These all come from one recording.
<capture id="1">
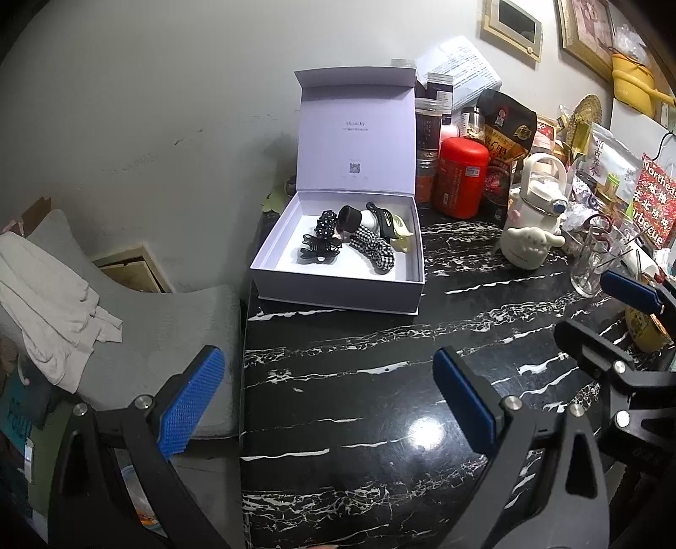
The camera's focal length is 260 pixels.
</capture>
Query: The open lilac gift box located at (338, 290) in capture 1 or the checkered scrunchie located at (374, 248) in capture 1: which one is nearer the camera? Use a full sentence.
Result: Comparing how far the open lilac gift box located at (338, 290) in capture 1 and the checkered scrunchie located at (374, 248) in capture 1 are from the camera, the nearer is the open lilac gift box.
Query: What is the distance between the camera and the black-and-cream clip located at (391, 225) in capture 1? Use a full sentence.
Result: The estimated depth of the black-and-cream clip located at (391, 225) in capture 1 from the camera is 406 mm.
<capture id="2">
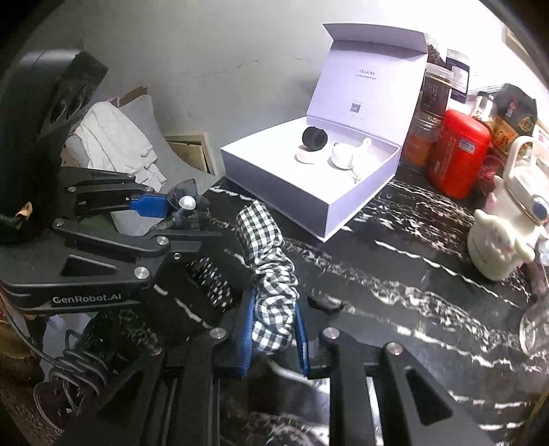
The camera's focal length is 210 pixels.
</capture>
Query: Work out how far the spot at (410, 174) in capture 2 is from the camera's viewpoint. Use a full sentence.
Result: The camera depth at the spot at (410, 174) in capture 2 is 335 mm.
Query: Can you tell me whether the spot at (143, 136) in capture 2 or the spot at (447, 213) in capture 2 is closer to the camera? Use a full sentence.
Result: Between the spot at (447, 213) in capture 2 and the spot at (143, 136) in capture 2, the nearer to the camera turns out to be the spot at (447, 213) in capture 2.
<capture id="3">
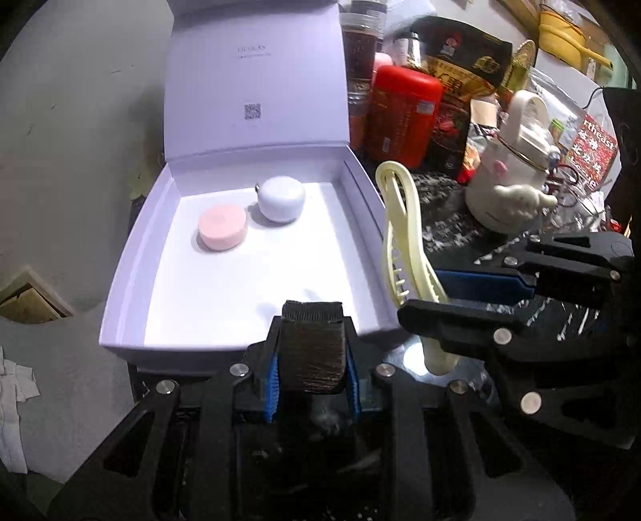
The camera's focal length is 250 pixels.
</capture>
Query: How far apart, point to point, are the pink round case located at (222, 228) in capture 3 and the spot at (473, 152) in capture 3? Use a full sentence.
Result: Between the pink round case located at (222, 228) in capture 3 and the spot at (473, 152) in capture 3, the distance is 421 mm.
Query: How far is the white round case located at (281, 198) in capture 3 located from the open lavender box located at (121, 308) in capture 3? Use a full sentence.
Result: A string stretched from the white round case located at (281, 198) in capture 3 to the open lavender box located at (121, 308) in capture 3 would measure 177 mm.
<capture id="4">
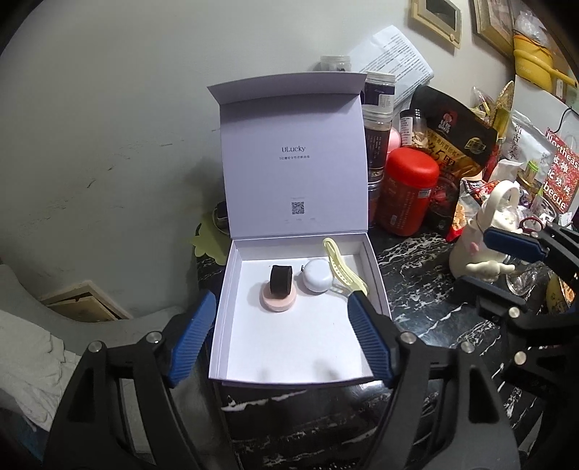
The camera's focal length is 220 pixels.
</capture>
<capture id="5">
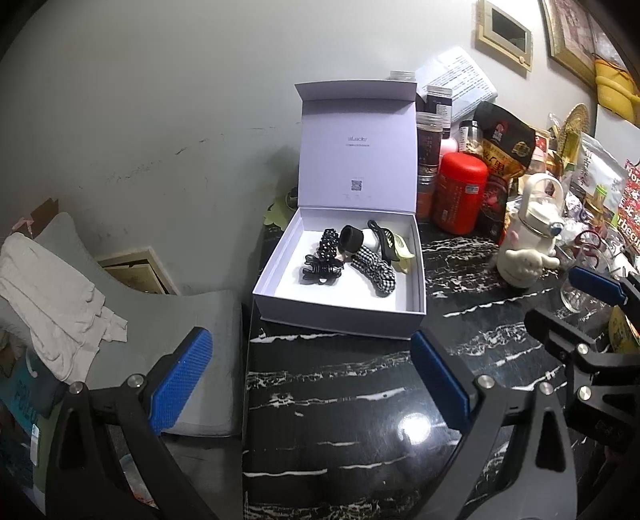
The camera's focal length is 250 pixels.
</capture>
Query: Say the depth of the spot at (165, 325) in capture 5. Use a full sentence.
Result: The depth of the spot at (165, 325) in capture 5 is 679 mm.
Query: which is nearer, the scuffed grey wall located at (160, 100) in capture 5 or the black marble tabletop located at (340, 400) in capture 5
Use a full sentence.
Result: Comparing how far the scuffed grey wall located at (160, 100) in capture 5 and the black marble tabletop located at (340, 400) in capture 5 are from the camera, the nearer is the black marble tabletop.
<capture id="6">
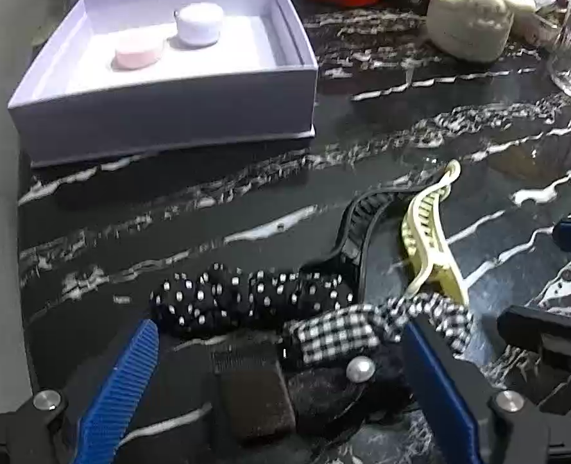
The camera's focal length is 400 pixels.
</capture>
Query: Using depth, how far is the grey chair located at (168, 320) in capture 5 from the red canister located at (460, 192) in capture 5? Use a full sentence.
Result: The direct distance between the grey chair located at (168, 320) in capture 5 and the red canister located at (460, 192) in capture 5 works out to 875 mm.
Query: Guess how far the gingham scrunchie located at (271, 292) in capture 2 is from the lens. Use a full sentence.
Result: The gingham scrunchie located at (271, 292) in capture 2 is at a depth of 101 mm.
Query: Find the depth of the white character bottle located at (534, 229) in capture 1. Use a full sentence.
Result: The white character bottle located at (534, 229) in capture 1 is at a depth of 296 mm.
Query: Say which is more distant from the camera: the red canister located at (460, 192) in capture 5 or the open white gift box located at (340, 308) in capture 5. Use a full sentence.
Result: When the red canister located at (460, 192) in capture 5 and the open white gift box located at (340, 308) in capture 5 are compared by camera distance, the farther is the red canister.
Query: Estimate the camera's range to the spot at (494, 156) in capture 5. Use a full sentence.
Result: Relative to the camera, the spot at (494, 156) in capture 5 sits at a depth of 367 mm.
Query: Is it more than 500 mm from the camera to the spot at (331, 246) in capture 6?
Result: no
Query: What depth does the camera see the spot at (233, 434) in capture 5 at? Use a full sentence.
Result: From the look of it, the spot at (233, 434) in capture 5 is 475 mm from the camera.
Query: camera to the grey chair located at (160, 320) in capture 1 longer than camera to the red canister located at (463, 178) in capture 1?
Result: yes
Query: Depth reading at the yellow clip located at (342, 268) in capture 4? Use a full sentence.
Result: The camera sees the yellow clip located at (342, 268) in capture 4 at a depth of 311 mm.
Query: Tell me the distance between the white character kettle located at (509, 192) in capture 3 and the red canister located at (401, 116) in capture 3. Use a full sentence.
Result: Measured in 3D, the distance from the white character kettle located at (509, 192) in capture 3 to the red canister located at (401, 116) in capture 3 is 171 mm.
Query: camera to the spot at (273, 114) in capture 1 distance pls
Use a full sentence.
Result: The depth of the spot at (273, 114) in capture 1 is 512 mm.
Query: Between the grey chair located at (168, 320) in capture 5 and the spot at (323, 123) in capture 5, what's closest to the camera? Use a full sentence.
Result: In the depth comparison of the grey chair located at (168, 320) in capture 5 and the spot at (323, 123) in capture 5, the closer one is the spot at (323, 123) in capture 5.
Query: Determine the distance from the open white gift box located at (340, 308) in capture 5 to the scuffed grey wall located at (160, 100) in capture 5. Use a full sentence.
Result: The 3D distance between the open white gift box located at (340, 308) in capture 5 and the scuffed grey wall located at (160, 100) in capture 5 comes to 620 mm.
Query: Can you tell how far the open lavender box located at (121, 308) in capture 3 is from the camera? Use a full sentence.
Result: Measured from the camera, the open lavender box located at (121, 308) in capture 3 is 143 mm away.
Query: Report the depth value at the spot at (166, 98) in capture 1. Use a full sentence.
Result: Along the camera's viewing axis, the spot at (166, 98) in capture 1 is 429 mm out.
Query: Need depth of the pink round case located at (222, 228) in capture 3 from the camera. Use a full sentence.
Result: The depth of the pink round case located at (222, 228) in capture 3 is 224 mm.
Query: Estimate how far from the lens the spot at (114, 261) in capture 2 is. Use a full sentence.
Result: The distance between the lens and the spot at (114, 261) in capture 2 is 72 mm.
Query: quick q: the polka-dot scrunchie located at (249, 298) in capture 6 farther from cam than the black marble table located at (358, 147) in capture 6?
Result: no
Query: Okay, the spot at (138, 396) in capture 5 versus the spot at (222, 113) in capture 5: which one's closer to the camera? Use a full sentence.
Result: Checking the spot at (138, 396) in capture 5 against the spot at (222, 113) in capture 5, the one with less depth is the spot at (138, 396) in capture 5.
